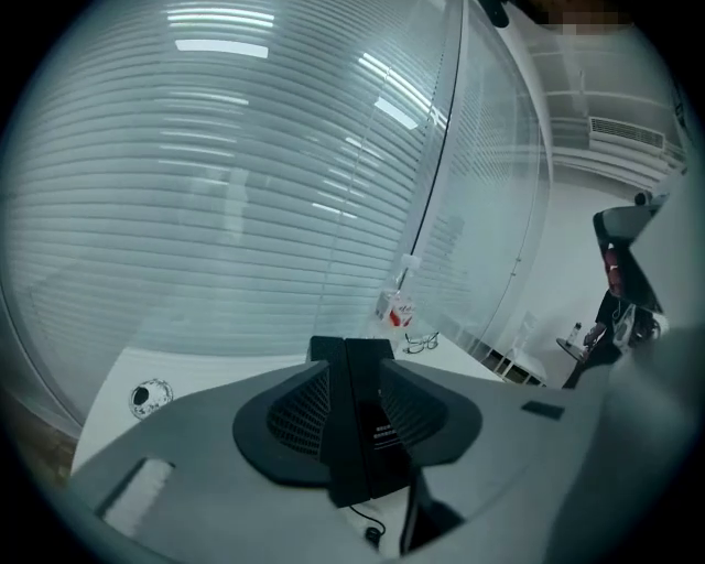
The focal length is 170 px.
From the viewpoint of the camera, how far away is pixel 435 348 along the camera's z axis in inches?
16.96

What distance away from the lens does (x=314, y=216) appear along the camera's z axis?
0.805 feet

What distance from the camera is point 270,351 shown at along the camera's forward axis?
11.85 inches

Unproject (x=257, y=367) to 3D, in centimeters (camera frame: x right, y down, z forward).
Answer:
(-17.4, 15.5, 25.3)

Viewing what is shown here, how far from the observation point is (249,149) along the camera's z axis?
0.537 feet

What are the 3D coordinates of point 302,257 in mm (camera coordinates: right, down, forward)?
(-85, -39, 262)

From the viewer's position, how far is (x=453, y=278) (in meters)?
0.50

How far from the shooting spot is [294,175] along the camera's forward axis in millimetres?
207

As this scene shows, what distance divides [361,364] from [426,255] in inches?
12.53

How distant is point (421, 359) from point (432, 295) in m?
0.20

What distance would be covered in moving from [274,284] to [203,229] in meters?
0.13

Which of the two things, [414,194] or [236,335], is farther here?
[414,194]

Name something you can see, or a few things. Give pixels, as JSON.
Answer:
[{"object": "long black telephone", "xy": [357, 441]}, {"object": "thin cord", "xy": [372, 533]}]

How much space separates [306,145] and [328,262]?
7.43 inches

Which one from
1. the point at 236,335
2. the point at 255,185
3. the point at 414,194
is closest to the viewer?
the point at 255,185

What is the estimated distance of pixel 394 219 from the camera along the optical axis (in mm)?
320

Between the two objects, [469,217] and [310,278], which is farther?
[469,217]

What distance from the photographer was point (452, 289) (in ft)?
1.72
